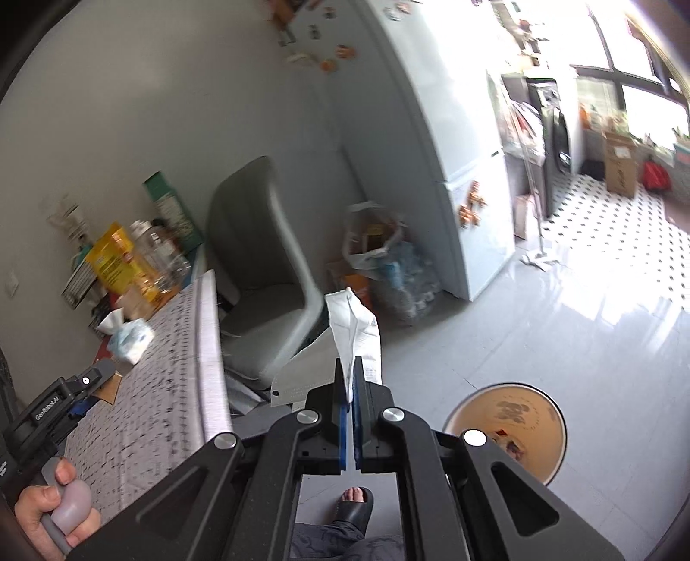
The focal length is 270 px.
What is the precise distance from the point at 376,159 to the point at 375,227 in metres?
0.313

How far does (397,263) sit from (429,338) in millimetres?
346

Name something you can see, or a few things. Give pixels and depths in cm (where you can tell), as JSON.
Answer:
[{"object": "grey chair", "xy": [258, 258], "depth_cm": 96.8}, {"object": "fridge", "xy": [439, 151], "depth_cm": 70.8}, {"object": "white face mask", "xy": [354, 332]}]

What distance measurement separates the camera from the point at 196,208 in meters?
0.935

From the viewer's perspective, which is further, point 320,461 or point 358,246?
point 358,246

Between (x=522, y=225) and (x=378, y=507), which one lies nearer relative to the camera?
(x=378, y=507)

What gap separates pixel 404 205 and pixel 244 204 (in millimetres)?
635

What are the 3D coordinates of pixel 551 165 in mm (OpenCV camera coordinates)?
(1196, -758, 1038)

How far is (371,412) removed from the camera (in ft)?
0.272

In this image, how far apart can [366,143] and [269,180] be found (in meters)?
0.470

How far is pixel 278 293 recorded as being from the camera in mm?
969

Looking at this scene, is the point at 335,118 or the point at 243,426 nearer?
the point at 335,118

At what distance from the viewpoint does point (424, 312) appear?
1165mm

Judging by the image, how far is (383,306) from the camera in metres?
1.272

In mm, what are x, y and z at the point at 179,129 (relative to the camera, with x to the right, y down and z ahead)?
(-670, -674, 751)

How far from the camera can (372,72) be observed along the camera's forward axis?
0.621 m

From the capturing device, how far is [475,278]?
1050 mm

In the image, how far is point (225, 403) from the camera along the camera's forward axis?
0.926 ft
